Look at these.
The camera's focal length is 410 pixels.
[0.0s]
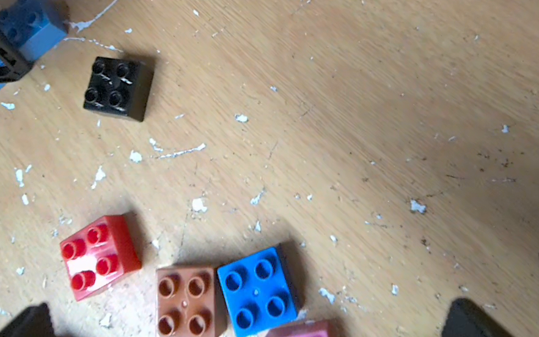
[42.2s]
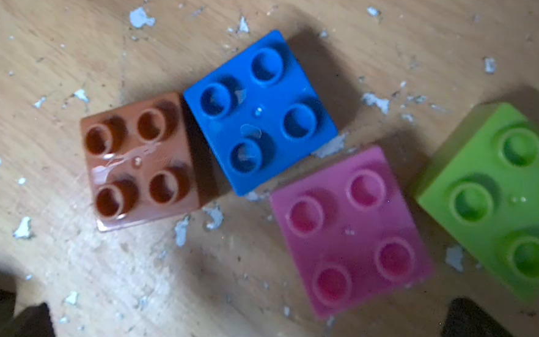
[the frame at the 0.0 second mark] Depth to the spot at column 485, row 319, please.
About 9.7 centimeters.
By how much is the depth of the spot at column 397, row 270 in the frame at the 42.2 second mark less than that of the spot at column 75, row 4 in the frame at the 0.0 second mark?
16.1 centimeters.
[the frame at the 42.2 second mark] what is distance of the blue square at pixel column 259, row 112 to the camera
About 10.9 centimeters.
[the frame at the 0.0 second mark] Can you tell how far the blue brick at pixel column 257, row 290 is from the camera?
About 21.1 centimeters.
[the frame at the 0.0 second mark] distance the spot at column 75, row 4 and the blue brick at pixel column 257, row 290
About 21.5 centimeters.
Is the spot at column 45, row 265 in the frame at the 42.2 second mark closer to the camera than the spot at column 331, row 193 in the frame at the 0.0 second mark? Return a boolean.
True
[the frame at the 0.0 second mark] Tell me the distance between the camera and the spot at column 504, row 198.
About 21.5 centimeters.
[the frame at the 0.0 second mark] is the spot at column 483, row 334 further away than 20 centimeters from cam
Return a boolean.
False
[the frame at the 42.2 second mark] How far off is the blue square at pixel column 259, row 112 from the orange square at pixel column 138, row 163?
About 3.7 centimeters.
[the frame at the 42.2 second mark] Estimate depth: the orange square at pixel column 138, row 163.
About 11.4 centimeters.
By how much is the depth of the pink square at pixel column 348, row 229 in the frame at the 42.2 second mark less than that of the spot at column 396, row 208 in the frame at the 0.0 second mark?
11.3 centimeters.
